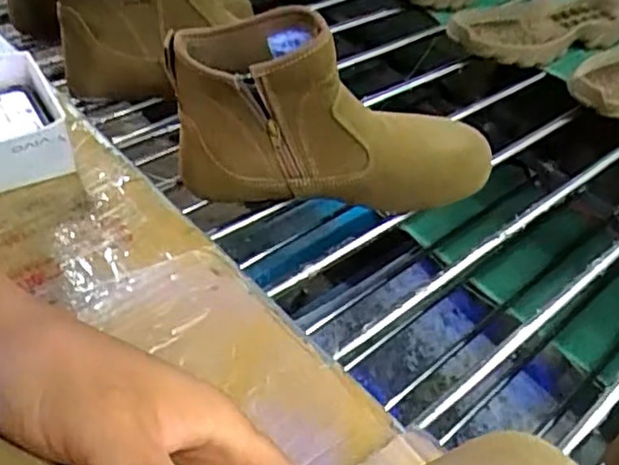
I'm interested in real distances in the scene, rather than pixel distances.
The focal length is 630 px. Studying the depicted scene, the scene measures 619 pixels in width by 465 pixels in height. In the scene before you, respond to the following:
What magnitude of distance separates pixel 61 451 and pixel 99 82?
1.636 feet

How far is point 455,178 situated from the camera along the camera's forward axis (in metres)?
0.525

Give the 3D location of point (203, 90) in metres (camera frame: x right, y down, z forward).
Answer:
(-0.077, -0.103, 0.458)

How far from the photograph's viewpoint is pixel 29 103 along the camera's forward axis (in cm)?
48.3

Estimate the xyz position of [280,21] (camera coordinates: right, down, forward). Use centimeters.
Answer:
(-2.1, -15.2, 45.5)

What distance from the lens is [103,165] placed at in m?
0.490

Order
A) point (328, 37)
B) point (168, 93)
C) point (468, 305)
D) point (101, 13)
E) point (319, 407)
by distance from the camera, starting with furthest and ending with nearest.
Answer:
point (468, 305)
point (168, 93)
point (101, 13)
point (328, 37)
point (319, 407)

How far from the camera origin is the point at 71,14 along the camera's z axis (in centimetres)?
54.5

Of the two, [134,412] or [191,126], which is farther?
[191,126]

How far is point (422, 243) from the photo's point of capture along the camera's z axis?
38.44 inches

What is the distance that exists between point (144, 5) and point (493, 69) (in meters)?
0.428

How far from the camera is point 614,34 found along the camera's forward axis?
2.701ft

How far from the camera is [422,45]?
83.4cm

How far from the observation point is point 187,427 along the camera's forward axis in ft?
0.699

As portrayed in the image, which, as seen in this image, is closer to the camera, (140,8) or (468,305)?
(140,8)

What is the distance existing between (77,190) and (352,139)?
0.685ft

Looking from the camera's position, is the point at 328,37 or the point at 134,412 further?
the point at 328,37

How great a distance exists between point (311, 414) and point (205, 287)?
112 millimetres

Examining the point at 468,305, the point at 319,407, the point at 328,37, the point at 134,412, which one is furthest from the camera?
the point at 468,305

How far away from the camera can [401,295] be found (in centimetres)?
103.9

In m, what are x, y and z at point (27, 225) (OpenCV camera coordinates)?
(-0.197, -0.005, 0.442)

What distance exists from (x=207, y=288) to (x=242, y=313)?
30 millimetres

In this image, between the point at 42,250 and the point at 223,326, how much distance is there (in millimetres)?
136
